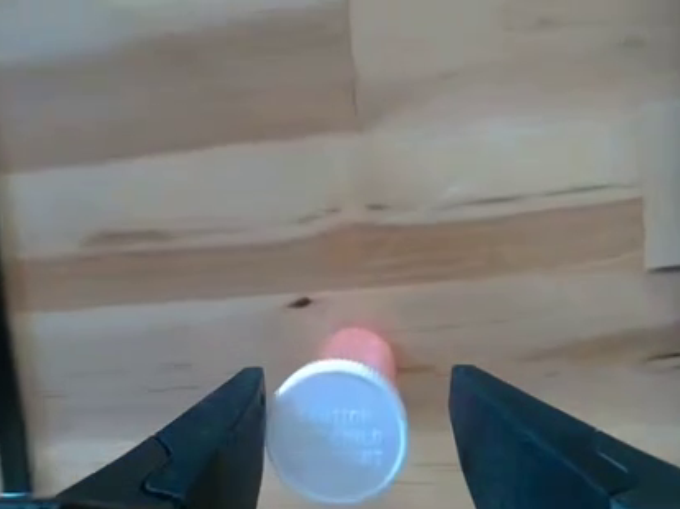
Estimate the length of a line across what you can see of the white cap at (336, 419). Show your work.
Actual size: about 2.8 cm
Opposite edges: (336, 360), (336, 503)
Size in the image = 503 - 360 = 143 px
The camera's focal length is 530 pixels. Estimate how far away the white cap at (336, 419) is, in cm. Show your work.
Distance = focal length * actual size / size in the image = 530 * 2.8 / 143 = 10.4 cm
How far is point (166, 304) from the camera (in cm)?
17.4
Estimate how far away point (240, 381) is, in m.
0.10
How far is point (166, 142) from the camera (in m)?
0.17
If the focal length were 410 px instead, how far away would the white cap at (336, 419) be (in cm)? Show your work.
Distance = focal length * actual size / size in the image = 410 * 2.8 / 143 = 8.0 cm
